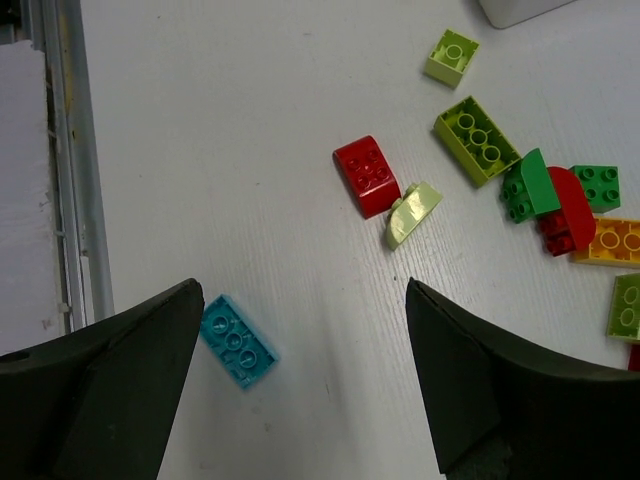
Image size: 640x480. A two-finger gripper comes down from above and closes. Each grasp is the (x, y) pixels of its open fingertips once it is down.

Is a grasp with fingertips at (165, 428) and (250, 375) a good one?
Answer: No

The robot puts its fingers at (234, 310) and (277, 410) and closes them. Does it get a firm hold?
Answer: No

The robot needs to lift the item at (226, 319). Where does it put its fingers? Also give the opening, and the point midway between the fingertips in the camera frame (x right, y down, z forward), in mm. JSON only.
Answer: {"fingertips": [[211, 365], [266, 314]], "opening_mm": 56, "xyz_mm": [-62, 72, 298]}

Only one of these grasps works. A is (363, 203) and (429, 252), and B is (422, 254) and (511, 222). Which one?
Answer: A

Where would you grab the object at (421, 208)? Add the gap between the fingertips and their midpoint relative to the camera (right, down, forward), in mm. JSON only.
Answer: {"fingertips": [[381, 199], [426, 237]], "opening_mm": 46, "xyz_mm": [65, -21, 305]}

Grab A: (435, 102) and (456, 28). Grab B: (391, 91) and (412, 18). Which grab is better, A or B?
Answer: A

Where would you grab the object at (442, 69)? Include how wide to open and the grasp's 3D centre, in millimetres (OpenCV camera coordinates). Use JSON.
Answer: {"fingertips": [[420, 51], [478, 79]], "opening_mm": 54, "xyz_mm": [109, -153, 328]}

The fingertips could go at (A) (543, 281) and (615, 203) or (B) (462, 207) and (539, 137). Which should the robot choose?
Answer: B

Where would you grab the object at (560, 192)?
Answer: [[471, 214], [545, 142]]

